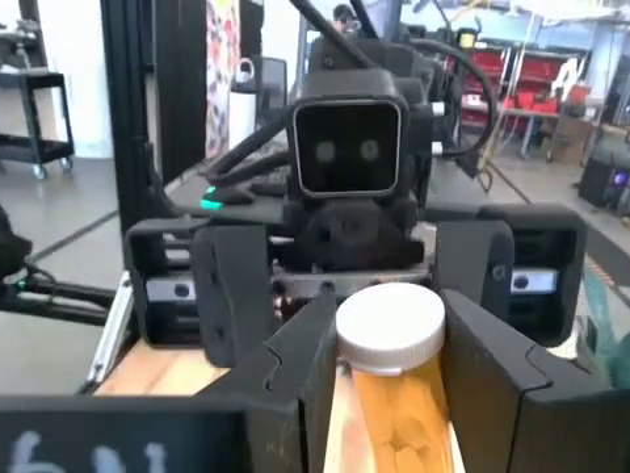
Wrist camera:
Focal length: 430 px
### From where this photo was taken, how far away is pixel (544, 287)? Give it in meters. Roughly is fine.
about 0.18 m

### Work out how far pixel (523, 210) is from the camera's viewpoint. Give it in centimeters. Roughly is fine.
about 17 cm

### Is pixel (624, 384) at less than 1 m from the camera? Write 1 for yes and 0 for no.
1

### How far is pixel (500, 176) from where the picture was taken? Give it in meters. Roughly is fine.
about 4.48 m

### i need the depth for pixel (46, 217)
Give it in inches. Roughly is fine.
about 114 in

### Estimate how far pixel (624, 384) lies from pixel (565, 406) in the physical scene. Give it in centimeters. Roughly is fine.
about 48 cm

